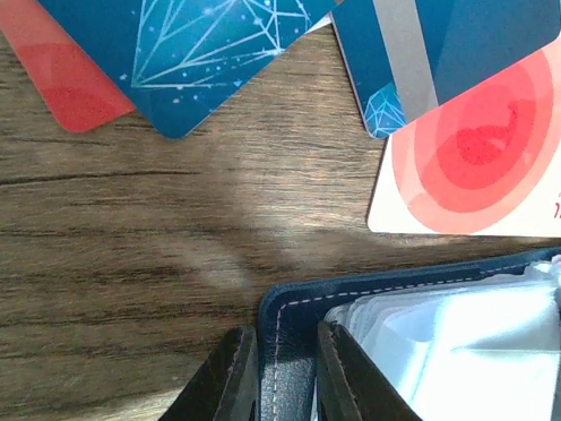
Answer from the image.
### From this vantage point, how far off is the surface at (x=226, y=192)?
roughly 83 mm

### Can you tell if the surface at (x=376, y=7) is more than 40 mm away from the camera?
yes

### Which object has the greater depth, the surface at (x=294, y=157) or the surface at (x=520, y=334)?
the surface at (x=520, y=334)

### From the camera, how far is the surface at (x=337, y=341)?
roughly 83 mm

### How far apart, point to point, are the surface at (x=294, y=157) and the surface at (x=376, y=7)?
roughly 32 mm

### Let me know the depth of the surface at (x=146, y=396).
roughly 93 mm

